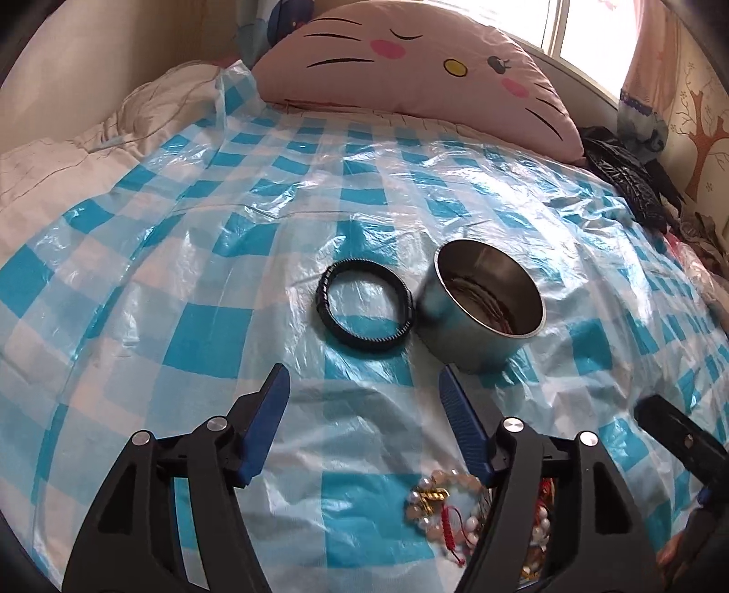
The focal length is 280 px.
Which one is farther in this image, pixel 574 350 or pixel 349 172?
pixel 349 172

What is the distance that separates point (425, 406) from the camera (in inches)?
6.31

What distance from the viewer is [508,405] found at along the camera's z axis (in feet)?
0.554

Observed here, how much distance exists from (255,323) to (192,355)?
5.1 centimetres

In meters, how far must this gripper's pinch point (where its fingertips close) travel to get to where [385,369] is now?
0.048

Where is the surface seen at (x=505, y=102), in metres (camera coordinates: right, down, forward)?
(0.415, -0.565, 0.593)

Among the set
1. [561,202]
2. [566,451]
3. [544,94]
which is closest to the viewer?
[566,451]

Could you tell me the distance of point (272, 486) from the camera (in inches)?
4.45

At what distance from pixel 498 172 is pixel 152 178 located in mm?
623

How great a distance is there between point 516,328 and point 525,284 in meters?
0.038

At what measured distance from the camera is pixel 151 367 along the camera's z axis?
0.464 ft

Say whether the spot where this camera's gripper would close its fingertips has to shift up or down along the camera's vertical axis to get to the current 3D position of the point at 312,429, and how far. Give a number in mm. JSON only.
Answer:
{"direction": "down", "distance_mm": 37}

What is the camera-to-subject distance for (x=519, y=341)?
16.1 centimetres

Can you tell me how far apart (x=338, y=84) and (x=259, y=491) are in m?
0.826

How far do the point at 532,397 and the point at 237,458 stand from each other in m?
0.198

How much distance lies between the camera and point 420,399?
0.164 m

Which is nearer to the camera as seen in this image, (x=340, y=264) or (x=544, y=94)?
(x=340, y=264)

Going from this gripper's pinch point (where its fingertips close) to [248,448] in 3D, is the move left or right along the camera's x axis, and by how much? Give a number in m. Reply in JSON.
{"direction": "left", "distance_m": 0.033}

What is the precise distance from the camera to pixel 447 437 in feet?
0.485

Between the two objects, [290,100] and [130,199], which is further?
[290,100]

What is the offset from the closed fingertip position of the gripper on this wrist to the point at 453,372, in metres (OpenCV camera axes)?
(0.036, -0.006, -0.028)

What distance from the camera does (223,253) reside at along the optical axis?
22.0 centimetres

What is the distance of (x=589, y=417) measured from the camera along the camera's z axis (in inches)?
6.30

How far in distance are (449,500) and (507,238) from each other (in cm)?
29.3

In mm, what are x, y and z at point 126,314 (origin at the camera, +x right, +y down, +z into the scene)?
(-167, 12, 147)

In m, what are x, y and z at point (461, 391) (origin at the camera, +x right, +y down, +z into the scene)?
(0.035, 0.033, 0.091)

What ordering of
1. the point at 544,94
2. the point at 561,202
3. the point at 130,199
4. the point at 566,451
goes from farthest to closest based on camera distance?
the point at 544,94, the point at 561,202, the point at 130,199, the point at 566,451
